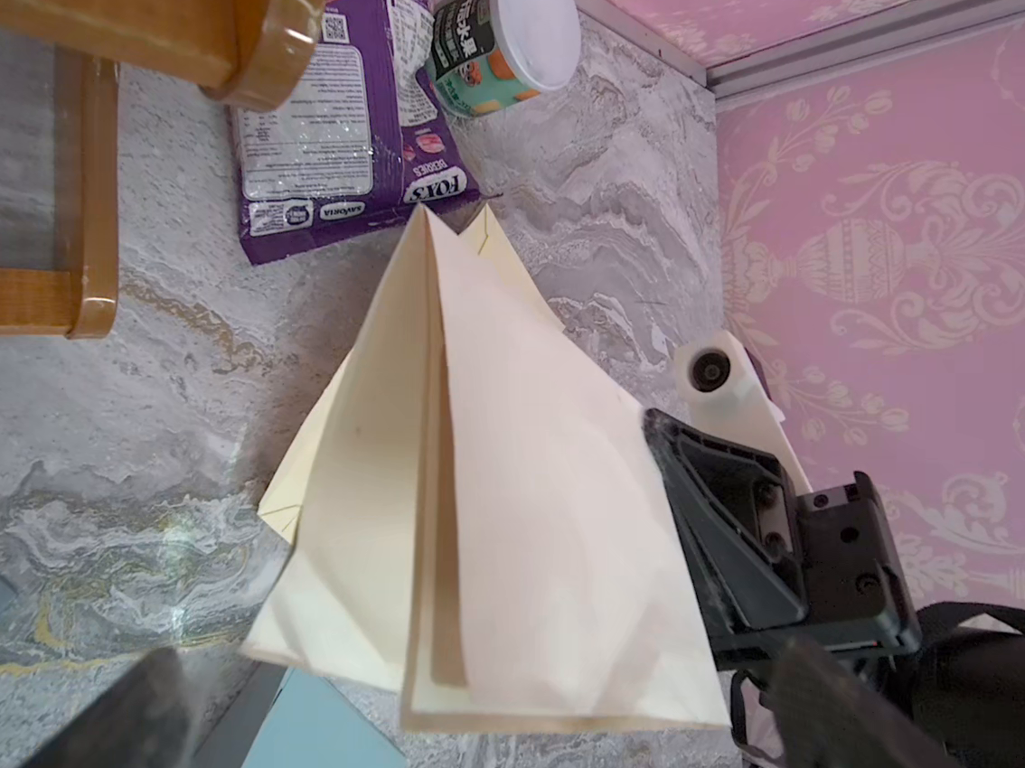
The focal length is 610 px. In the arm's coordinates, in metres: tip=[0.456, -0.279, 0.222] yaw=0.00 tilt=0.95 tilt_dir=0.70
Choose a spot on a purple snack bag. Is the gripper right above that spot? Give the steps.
Purple snack bag: pixel (350, 154)
Where the gripper would land: (101, 499)
Error right in the picture ≈ 0.087 m
Error up in the picture ≈ 0.141 m
Picture right, in the arm's axes = (cos(yaw), sin(yaw)) = (cos(0.00), sin(0.00)) = (1.000, 0.000)
Picture up, in the arm's axes = (-sin(yaw), cos(yaw)) = (0.000, 1.000)
Move = error right × picture right + error up × picture up = 0.087 × (1.000, 0.000) + 0.141 × (0.000, 1.000) = (0.087, 0.141) m
New position = tip + move = (0.456, -0.279) + (0.087, 0.141) = (0.543, -0.138) m
Distance to move = √(0.087² + 0.141²) = 0.166 m
Lined up (within 0.02 m)? 0.166 ≥ 0.02, so no
